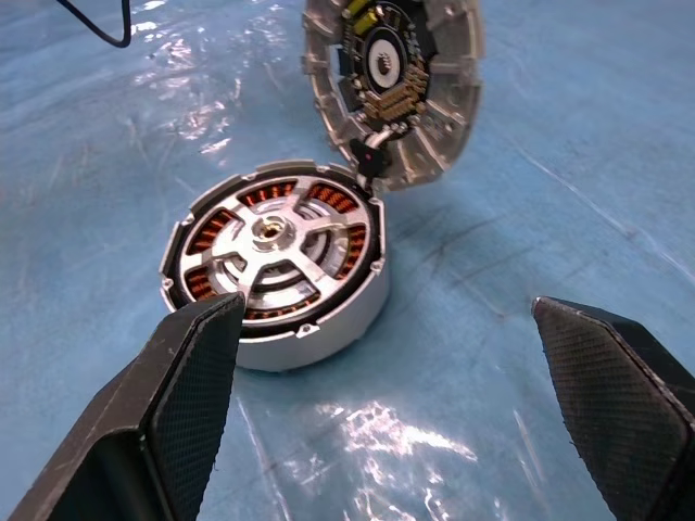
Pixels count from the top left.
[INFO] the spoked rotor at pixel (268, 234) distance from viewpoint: 16.8 centimetres
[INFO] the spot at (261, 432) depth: 15.2 centimetres
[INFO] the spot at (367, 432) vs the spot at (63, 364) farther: the spot at (63, 364)
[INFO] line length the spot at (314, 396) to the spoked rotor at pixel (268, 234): 6.3 centimetres
